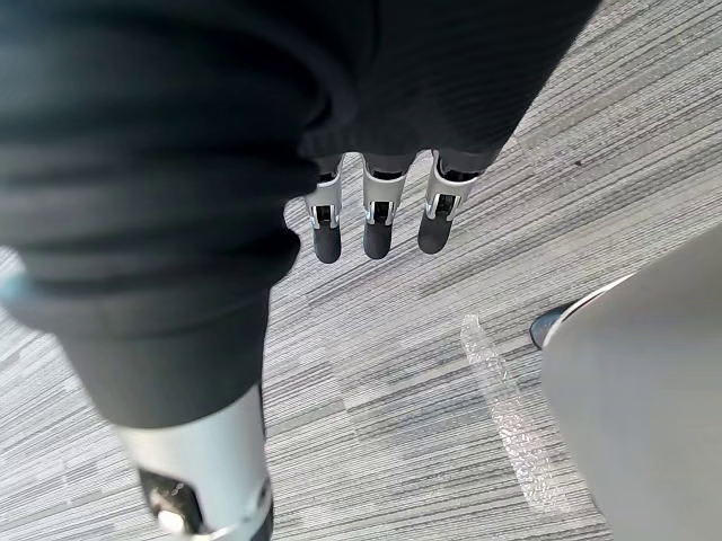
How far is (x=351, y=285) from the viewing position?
0.627 meters

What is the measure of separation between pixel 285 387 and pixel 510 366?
422 millimetres

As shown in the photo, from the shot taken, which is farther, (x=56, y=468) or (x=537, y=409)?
(x=56, y=468)

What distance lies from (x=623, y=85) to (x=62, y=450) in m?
1.626

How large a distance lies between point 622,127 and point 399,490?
2.175 ft

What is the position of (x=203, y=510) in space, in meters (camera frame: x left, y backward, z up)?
(0.029, -0.066, -0.044)

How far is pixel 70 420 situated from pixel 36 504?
39.5 centimetres

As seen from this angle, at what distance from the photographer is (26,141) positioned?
42 millimetres

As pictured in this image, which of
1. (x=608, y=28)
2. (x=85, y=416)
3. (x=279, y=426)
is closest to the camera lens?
(x=608, y=28)

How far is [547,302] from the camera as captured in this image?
0.501m

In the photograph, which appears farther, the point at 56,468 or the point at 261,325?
the point at 56,468

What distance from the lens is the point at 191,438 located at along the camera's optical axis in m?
0.061

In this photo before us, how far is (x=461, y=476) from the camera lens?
558 millimetres

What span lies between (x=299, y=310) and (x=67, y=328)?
631 millimetres

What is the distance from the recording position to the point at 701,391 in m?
0.127

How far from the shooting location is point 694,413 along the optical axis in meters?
0.128

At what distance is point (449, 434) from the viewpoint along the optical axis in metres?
0.564

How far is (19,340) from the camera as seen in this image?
119.4cm

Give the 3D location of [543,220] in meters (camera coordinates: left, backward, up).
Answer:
(-0.280, -0.500, 0.095)

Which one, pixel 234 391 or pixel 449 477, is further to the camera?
pixel 449 477

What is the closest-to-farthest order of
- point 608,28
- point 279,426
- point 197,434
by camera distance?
point 197,434, point 608,28, point 279,426

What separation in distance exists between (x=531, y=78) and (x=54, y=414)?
58.61 inches

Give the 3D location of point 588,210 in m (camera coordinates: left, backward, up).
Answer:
(-0.330, -0.477, 0.105)
